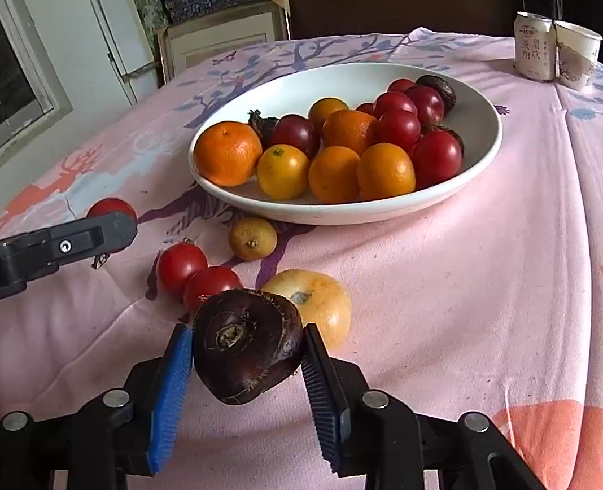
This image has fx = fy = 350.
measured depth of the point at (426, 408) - 0.128 m
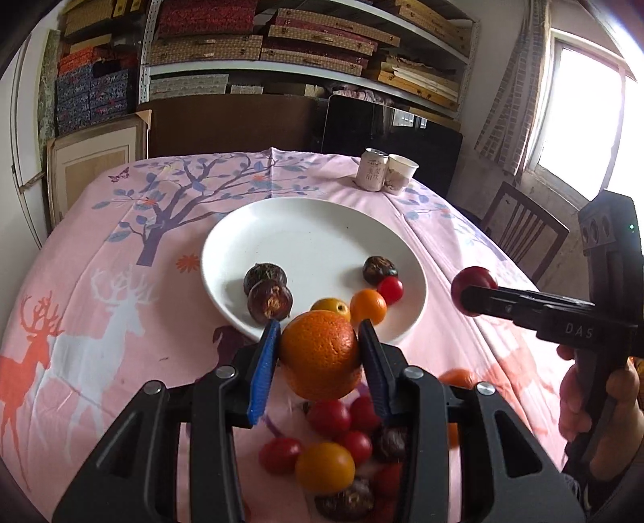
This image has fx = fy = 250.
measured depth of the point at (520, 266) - 0.756 m
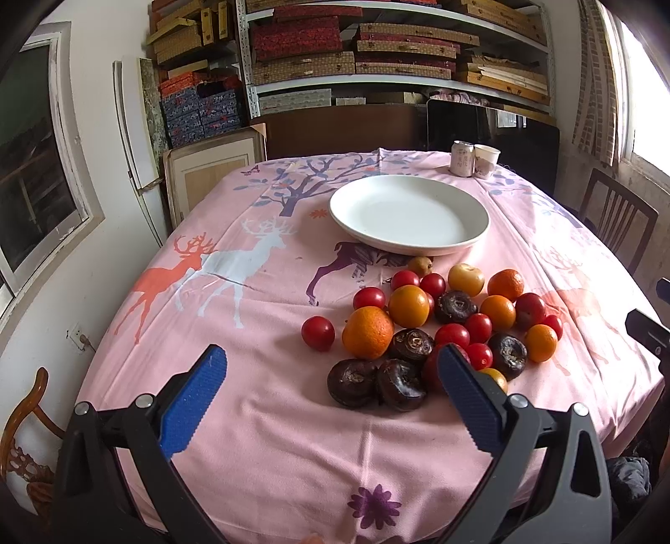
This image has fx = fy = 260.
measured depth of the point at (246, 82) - 1.042 m
